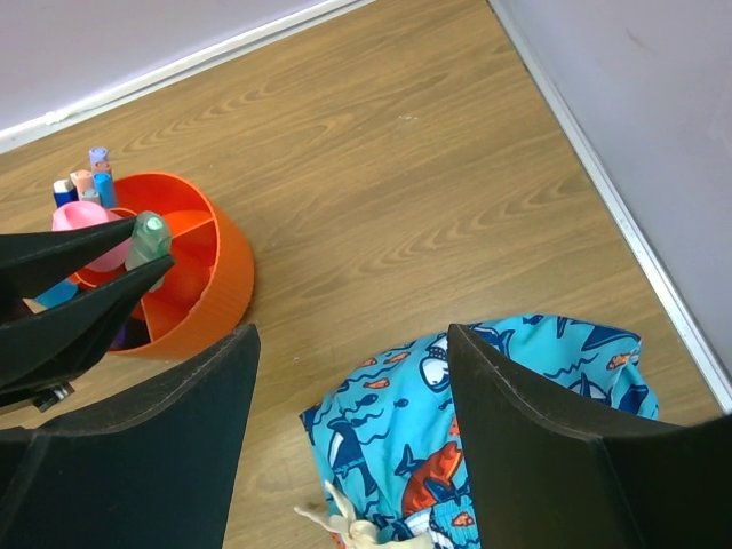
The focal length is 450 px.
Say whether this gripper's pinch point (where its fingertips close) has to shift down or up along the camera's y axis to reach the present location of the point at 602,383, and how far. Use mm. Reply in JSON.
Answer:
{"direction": "down", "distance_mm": 45}

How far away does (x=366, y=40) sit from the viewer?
19.37 inches

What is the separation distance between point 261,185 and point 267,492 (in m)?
0.288

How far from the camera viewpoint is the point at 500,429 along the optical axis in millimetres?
90

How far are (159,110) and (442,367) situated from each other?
0.427m

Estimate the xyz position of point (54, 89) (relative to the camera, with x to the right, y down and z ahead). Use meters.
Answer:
(-0.367, -0.218, 0.517)

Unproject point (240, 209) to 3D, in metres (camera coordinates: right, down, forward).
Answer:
(-0.130, -0.068, 0.456)

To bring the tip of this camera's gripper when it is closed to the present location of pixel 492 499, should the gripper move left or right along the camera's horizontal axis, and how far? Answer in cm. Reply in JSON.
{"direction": "right", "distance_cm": 3.3}

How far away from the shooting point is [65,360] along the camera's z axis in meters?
0.231

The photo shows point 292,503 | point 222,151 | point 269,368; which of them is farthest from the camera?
point 222,151

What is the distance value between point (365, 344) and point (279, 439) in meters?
0.109

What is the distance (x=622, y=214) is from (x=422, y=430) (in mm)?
259

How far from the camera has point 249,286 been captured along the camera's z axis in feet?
1.296

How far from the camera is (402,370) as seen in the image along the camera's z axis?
352 mm

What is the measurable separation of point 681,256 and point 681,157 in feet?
0.280

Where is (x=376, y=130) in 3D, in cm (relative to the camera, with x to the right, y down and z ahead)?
(0.8, -14.9, 45.7)

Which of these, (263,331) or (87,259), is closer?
(87,259)

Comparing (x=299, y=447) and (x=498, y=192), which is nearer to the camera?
(x=299, y=447)

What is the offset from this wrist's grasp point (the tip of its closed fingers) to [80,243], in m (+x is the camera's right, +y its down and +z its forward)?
(-0.146, -0.037, 0.085)

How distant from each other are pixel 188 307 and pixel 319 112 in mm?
241

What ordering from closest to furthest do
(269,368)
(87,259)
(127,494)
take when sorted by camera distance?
1. (127,494)
2. (87,259)
3. (269,368)

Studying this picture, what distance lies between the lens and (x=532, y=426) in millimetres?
72

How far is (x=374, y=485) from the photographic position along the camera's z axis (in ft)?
1.064

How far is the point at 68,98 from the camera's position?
0.532 meters

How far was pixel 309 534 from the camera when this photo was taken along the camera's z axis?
0.360m

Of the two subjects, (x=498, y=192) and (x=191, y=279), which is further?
(x=498, y=192)

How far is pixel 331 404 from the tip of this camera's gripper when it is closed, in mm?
223
